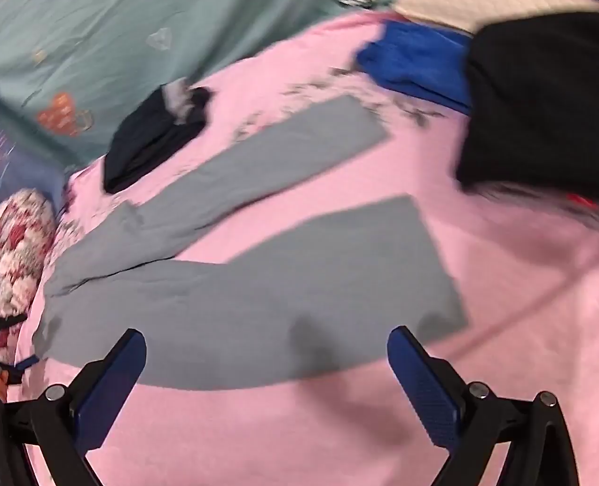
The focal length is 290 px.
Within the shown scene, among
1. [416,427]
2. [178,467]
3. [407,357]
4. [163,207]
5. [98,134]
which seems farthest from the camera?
[98,134]

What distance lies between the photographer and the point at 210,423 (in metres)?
0.164

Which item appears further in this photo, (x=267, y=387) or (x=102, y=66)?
(x=102, y=66)

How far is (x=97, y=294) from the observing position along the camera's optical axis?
317 mm

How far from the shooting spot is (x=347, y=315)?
178 mm

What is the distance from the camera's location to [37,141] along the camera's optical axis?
0.519 meters

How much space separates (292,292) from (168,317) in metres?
0.127

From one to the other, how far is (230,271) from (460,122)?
0.859 ft

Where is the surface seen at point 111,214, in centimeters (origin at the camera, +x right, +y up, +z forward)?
(-31.8, 5.1, 41.5)

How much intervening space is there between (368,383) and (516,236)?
135 millimetres

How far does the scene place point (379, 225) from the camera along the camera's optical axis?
8.21 inches

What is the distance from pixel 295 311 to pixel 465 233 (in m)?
0.130

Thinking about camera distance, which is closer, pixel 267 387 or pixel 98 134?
pixel 267 387

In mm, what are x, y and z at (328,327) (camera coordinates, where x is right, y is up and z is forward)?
(19, -53, 178)

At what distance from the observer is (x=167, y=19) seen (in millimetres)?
393

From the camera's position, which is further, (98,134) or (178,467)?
(98,134)

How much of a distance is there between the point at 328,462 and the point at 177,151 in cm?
47.1

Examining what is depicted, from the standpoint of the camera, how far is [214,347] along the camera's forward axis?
203 millimetres

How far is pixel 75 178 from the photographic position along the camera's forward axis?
1.854ft

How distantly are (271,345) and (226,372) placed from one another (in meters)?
0.039

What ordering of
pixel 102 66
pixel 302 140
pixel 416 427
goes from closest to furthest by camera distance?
pixel 416 427 < pixel 302 140 < pixel 102 66

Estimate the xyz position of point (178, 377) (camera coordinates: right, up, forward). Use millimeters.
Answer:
(-94, -108, 198)

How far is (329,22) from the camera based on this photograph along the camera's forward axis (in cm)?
43.2
